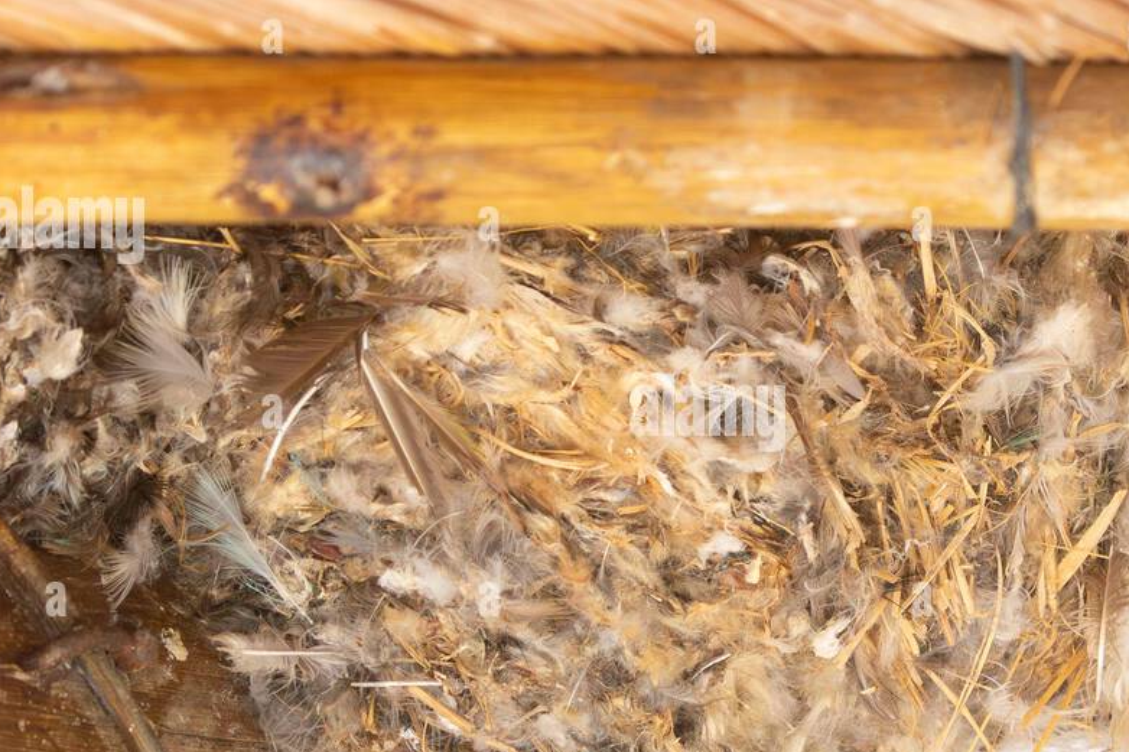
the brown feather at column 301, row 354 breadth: 1.2 centimetres.
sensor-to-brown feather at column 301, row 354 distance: 48.1 centimetres.
